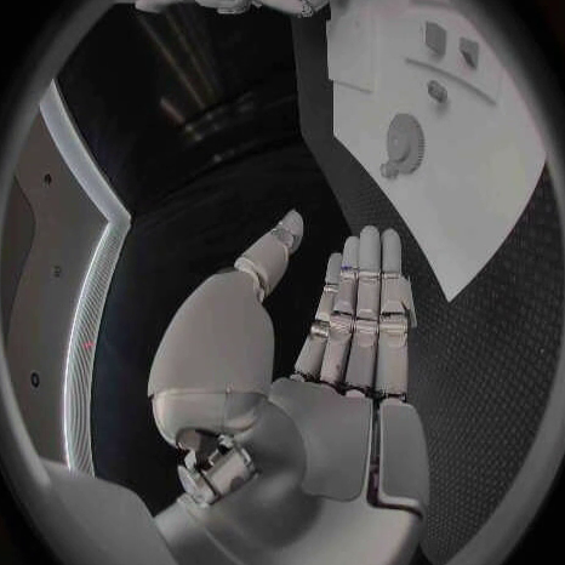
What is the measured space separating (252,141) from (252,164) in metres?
0.146

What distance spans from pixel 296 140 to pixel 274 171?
0.301 m

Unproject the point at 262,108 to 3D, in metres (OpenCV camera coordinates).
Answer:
(-0.139, -0.949, 0.886)

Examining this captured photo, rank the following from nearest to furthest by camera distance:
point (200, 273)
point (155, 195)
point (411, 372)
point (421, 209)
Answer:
point (421, 209) → point (411, 372) → point (200, 273) → point (155, 195)

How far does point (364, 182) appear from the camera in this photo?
0.295 metres

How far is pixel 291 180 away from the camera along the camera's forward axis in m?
1.011

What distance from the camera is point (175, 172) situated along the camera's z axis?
1.062 m

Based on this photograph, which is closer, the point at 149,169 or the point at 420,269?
the point at 420,269

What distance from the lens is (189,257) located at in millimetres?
870

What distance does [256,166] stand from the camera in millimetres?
1128

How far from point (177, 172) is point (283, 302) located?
1231 mm

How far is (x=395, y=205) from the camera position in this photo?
212 millimetres

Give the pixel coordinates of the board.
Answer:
(477, 189)

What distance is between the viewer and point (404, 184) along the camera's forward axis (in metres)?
0.179

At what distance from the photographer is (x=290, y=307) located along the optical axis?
61.1 cm

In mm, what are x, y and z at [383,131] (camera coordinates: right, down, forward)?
(151, -182, 181)

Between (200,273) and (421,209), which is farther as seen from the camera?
(200,273)

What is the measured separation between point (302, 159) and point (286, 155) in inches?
5.85
